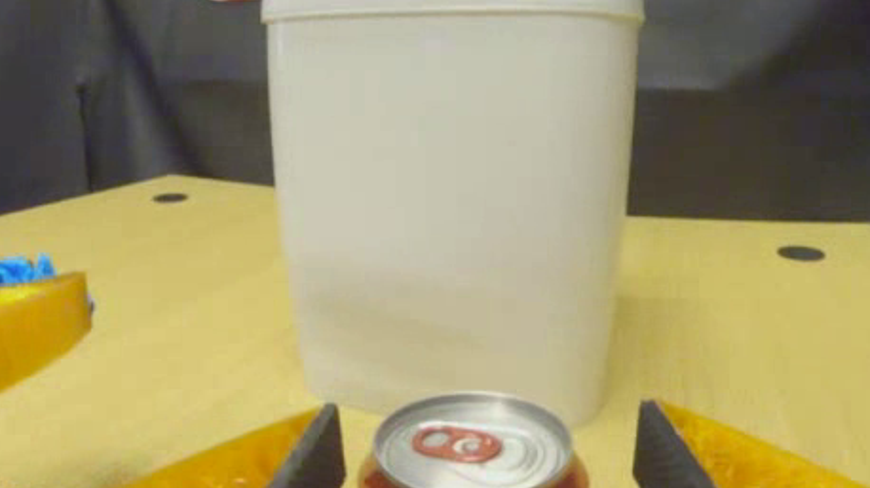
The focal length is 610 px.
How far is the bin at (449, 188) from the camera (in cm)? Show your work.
Real span: about 18.5 cm
Edge pixels: (268, 102), (633, 102)
Span in the image = 633 - 268 = 365 px
Depth = focal length * real span / span in the image = 610 * 18.5 / 365 = 30.9 cm
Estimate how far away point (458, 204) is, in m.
0.293
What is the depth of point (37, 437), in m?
0.243
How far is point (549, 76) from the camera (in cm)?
27.3
